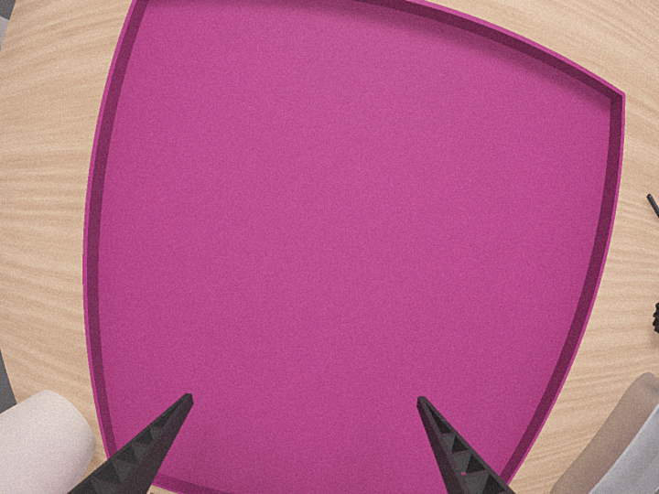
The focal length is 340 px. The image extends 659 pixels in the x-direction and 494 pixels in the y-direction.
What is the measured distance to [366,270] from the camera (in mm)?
145

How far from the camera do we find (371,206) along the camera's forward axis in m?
0.141

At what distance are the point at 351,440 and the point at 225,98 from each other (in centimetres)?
18.1

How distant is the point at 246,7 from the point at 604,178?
204 mm

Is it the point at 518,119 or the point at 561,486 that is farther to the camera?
the point at 561,486

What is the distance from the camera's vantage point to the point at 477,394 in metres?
0.158

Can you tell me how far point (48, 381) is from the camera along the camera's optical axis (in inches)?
6.22

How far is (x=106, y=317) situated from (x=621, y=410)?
0.348 m

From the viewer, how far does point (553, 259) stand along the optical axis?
0.146 meters

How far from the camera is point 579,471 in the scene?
0.546ft

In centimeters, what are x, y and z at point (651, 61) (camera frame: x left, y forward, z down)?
(-22.3, 12.9, -12.8)

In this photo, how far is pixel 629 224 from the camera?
0.147 m

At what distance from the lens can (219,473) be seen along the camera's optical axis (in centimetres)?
16.5

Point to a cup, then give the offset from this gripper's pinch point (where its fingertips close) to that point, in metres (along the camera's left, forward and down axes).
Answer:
(43,445), offset (0.153, 0.000, 0.053)

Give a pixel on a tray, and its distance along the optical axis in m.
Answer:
(340, 239), 0.143 m

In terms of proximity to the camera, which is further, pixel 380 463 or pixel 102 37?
pixel 380 463

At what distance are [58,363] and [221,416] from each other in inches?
4.57

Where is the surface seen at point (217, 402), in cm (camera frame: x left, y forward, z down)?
(5.8, 15.5, 8.1)

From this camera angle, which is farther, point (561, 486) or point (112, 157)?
point (561, 486)
